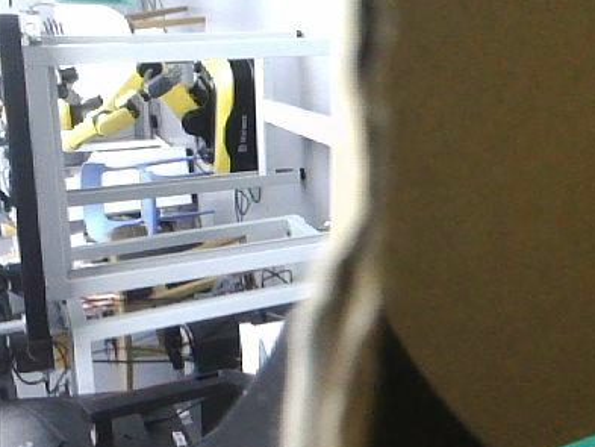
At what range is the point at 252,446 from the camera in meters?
0.080

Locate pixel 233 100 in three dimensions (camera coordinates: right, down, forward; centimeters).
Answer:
(-36.4, -70.5, 426.5)

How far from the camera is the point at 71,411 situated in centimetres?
209.6

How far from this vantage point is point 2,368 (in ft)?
8.698

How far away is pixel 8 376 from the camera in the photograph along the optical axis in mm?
2669

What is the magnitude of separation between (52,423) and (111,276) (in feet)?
2.557

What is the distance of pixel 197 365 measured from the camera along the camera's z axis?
345.2 centimetres

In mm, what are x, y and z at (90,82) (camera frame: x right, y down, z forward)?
(-1506, -1030, 5475)

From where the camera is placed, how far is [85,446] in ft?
6.302

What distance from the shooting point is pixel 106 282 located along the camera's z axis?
2742 mm

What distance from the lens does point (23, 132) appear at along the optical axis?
7.060ft

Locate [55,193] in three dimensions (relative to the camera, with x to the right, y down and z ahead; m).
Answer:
(-0.741, -0.096, 2.341)

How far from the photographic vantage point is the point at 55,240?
2419 millimetres
